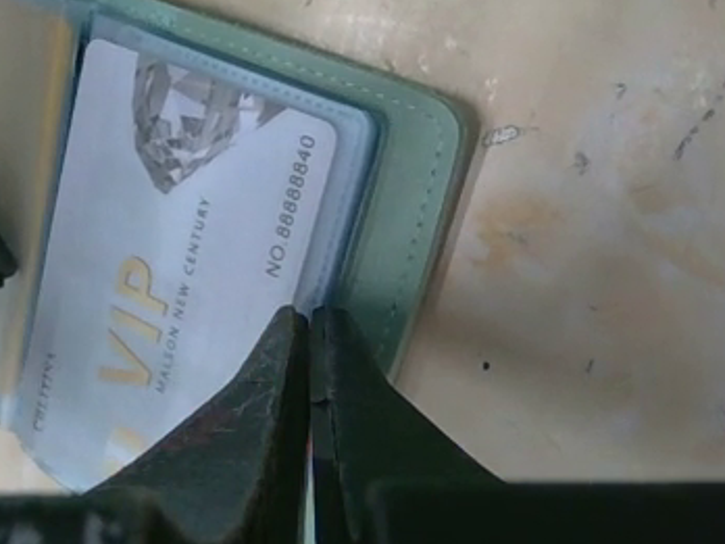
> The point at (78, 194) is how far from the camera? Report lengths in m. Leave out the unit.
0.170
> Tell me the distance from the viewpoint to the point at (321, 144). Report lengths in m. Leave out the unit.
0.143
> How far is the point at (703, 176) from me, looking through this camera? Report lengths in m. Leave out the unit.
0.124
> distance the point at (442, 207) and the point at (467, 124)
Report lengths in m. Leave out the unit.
0.014
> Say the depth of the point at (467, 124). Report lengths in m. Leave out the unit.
0.139
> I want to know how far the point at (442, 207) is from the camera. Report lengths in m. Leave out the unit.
0.143
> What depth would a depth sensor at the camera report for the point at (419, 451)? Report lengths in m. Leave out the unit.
0.088
